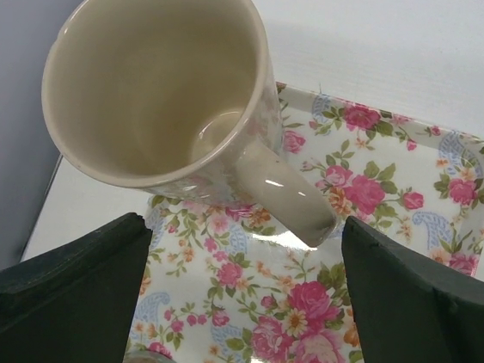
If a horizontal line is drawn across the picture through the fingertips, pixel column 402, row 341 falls below it.
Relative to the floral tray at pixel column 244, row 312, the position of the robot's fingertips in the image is higher.
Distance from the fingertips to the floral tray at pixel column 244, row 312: 12.6 cm.
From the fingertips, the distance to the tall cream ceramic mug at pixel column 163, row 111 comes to 9.8 cm.
